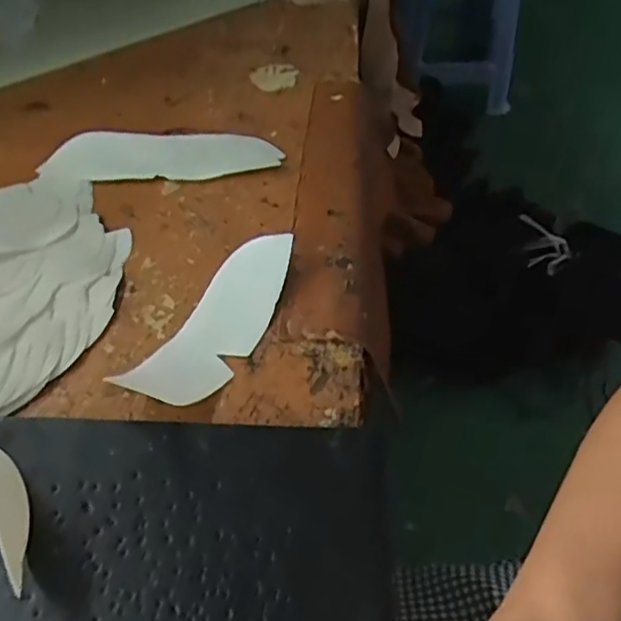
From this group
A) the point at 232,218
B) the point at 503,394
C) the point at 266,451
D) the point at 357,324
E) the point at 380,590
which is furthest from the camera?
the point at 503,394

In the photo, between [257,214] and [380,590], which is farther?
[257,214]

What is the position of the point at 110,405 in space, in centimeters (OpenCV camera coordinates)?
(-13.3, 6.4, 42.2)

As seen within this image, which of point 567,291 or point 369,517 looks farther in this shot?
point 567,291

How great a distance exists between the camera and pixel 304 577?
330mm

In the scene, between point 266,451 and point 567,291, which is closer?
point 266,451

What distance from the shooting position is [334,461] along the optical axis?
0.37 metres

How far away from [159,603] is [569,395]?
1034mm

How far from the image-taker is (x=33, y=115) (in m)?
0.63

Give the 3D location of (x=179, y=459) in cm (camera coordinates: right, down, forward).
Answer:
(-7.8, 8.8, 37.5)

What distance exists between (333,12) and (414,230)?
598mm

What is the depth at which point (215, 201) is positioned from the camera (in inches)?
21.30

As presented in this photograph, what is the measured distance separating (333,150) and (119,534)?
363mm

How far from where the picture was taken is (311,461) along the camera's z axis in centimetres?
36.8

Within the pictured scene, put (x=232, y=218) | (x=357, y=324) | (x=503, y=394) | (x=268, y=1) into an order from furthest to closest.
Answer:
(x=503, y=394) > (x=268, y=1) > (x=232, y=218) > (x=357, y=324)

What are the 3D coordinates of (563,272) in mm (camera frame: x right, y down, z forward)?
(479, -71, 1195)

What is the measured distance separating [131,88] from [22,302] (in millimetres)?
305

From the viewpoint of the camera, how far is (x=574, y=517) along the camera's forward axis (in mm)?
289

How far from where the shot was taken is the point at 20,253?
0.48 m

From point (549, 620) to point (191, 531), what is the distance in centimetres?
19.0

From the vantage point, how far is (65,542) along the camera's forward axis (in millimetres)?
345

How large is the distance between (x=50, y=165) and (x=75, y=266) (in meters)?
0.13

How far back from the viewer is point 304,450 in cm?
37.3
